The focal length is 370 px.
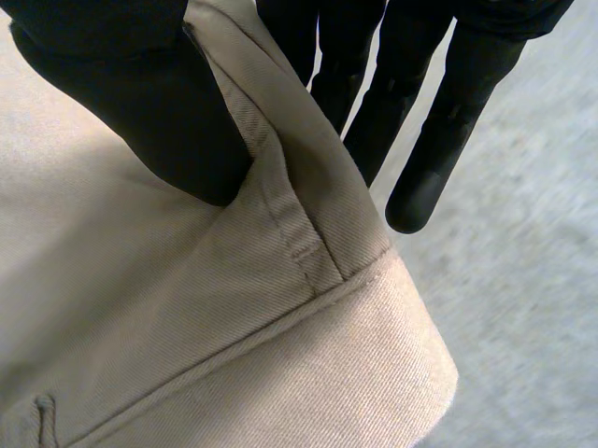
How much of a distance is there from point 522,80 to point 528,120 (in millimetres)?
69

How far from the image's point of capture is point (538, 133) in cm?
58.1

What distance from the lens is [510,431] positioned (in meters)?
0.548

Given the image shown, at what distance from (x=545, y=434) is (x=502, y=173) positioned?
0.396 meters

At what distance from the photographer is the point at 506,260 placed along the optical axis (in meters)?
0.577

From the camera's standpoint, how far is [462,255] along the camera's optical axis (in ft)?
1.973

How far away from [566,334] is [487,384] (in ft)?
0.448

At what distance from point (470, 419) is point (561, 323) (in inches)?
7.91

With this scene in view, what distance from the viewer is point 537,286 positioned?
0.557m

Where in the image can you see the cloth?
(234, 309)

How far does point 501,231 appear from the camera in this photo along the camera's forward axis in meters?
0.585

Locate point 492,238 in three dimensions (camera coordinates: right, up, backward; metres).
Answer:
(0.316, -0.028, -0.587)

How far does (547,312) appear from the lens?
549mm

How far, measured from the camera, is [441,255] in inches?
24.12

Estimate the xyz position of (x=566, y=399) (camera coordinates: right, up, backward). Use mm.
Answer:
(392, -258, -528)
